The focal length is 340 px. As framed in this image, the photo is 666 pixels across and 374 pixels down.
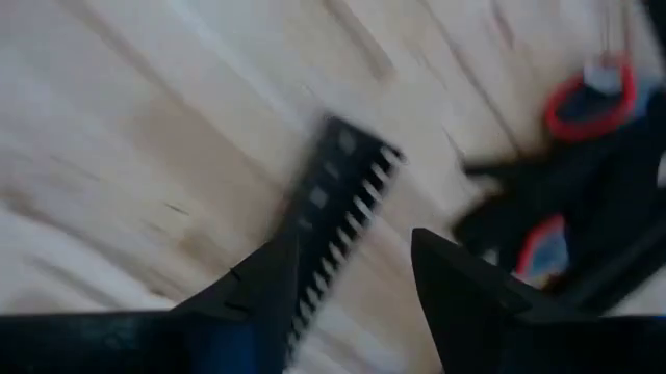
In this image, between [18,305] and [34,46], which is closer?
[34,46]

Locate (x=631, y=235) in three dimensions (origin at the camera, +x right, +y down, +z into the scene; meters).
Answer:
(0.266, 0.045, 0.297)

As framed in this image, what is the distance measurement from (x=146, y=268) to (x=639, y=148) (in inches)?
16.00

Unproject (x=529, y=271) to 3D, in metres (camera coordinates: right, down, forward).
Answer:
(0.177, 0.078, 0.300)

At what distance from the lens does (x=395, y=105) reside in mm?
265

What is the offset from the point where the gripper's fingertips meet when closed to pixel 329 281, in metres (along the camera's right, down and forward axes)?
(-0.012, 0.056, 0.153)

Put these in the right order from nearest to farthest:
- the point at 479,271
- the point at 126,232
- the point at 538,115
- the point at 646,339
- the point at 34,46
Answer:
1. the point at 646,339
2. the point at 479,271
3. the point at 34,46
4. the point at 126,232
5. the point at 538,115

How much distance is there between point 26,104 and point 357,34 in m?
0.229

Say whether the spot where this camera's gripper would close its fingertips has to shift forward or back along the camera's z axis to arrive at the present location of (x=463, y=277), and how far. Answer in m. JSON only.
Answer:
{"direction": "back", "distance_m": 0.034}

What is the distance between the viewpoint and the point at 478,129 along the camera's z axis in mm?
283

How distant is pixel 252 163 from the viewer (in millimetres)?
258

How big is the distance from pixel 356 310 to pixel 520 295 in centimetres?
27.0

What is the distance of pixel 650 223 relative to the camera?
11.81 inches

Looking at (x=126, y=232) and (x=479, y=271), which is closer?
(x=479, y=271)

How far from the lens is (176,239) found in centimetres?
26.5

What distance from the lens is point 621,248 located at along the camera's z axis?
11.80 inches

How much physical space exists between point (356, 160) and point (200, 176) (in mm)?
118

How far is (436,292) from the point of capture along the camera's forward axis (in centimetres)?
8.9

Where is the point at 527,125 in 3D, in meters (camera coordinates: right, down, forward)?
(0.169, -0.052, 0.290)

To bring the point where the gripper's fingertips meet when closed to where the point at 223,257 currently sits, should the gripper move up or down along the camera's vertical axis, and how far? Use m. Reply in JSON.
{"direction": "down", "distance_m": 0.041}

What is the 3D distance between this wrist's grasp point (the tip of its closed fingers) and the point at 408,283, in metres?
0.229

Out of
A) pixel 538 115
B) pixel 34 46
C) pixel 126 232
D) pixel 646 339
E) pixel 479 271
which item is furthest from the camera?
pixel 538 115

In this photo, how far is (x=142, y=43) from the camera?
0.730 feet

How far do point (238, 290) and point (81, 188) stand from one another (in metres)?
0.242

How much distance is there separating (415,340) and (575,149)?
0.754ft

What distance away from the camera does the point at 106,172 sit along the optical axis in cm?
24.2

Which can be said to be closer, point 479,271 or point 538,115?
point 479,271
